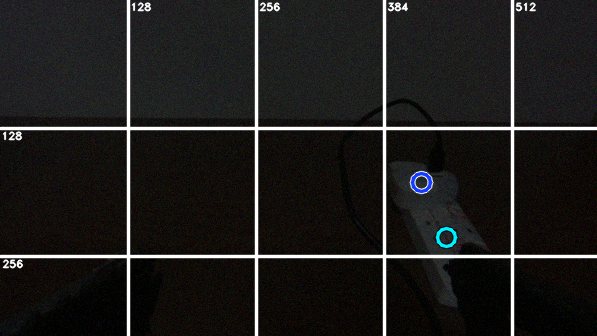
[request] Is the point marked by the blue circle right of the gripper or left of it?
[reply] right
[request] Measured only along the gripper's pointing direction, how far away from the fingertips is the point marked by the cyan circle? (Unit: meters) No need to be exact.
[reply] about 0.18 m
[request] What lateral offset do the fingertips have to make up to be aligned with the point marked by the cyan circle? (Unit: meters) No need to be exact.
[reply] 0.15 m to the right
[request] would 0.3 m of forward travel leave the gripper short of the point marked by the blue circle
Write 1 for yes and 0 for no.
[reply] 0
